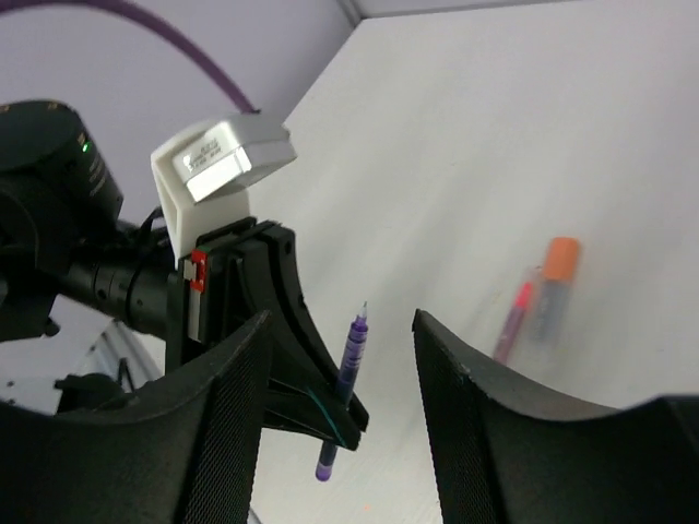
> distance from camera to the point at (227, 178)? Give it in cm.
approx. 17.4 cm
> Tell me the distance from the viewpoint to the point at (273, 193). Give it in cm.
approx. 67.3 cm
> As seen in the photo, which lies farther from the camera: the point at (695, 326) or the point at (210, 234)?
the point at (695, 326)
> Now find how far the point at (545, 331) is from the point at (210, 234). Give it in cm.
approx. 27.5 cm
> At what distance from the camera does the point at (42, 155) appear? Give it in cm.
approx. 18.1 cm
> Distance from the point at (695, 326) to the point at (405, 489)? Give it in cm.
approx. 25.1 cm
